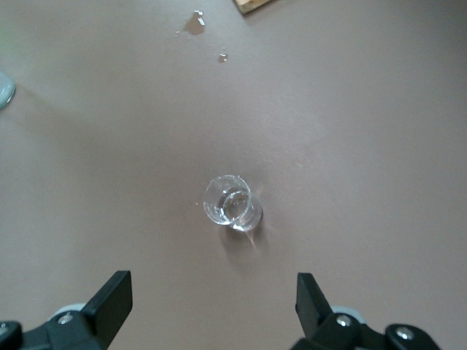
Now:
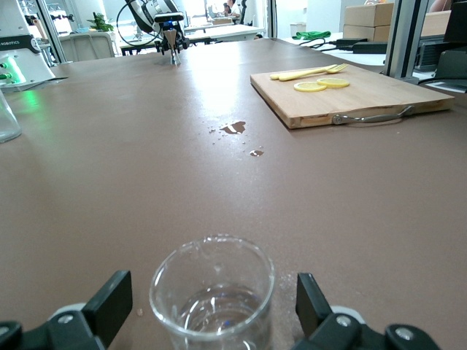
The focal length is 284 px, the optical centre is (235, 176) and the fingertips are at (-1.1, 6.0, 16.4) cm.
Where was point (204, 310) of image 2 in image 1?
[228, 200]
